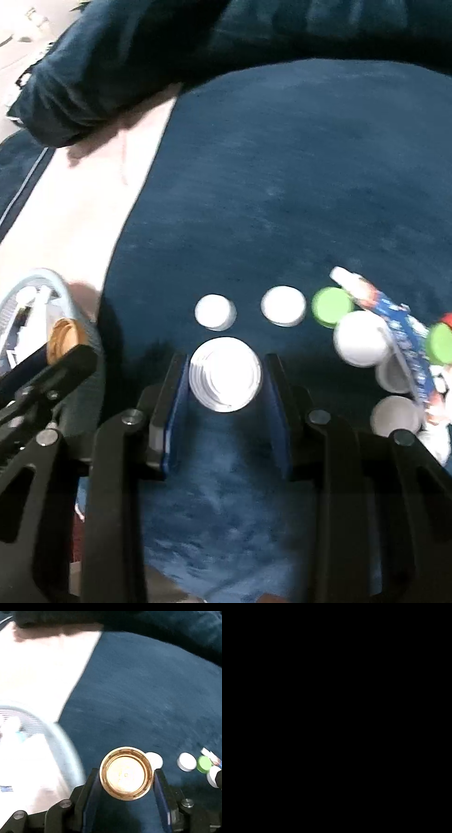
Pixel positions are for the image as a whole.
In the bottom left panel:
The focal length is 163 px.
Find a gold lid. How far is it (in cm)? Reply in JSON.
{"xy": [127, 780], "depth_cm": 12.0}
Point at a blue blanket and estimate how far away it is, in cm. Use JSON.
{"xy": [156, 701], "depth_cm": 33.7}
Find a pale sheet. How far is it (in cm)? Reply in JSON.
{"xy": [10, 675], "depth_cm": 30.4}
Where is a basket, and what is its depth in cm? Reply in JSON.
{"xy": [66, 746], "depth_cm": 17.2}
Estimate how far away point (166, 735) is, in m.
0.30
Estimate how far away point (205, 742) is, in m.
0.30
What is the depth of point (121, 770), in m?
0.12
